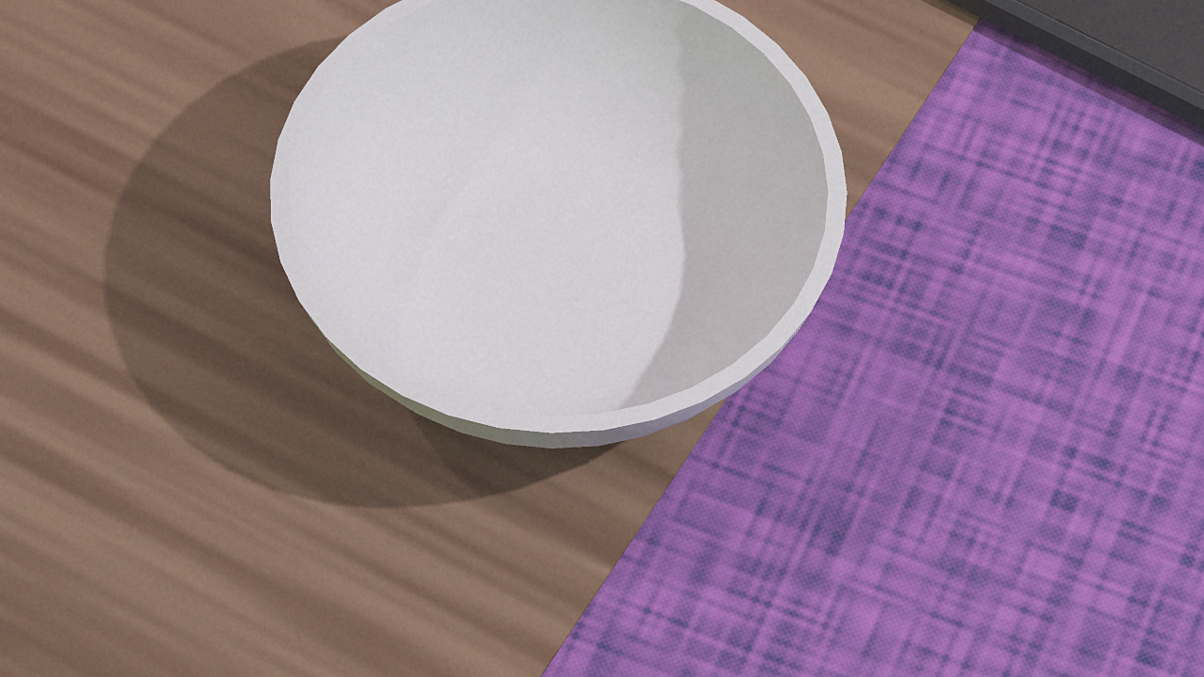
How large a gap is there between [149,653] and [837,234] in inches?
4.97

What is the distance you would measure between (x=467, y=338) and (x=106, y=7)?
97 millimetres

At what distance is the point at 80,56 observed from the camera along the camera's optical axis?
572mm

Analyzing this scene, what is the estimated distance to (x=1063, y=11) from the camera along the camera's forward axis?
57.0cm

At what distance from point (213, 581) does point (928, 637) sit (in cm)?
11.3

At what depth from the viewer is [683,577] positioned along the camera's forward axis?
51.9cm

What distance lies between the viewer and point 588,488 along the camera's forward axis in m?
0.526

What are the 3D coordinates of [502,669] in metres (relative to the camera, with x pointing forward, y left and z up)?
(0.508, 0.015, -0.051)

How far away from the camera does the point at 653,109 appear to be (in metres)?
0.554

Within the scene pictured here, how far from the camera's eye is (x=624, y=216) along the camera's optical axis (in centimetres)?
55.0

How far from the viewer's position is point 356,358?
19.87 inches

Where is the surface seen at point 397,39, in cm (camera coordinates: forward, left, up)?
(54.3, 3.4, 5.0)

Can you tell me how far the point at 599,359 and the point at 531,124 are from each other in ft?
0.154

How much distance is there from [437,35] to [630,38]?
0.106 ft

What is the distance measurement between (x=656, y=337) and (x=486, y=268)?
3.1 cm

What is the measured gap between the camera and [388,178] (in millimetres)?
547

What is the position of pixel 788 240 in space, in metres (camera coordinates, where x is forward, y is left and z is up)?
(0.534, -0.030, 0.016)

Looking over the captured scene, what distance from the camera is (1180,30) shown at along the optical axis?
0.568 m
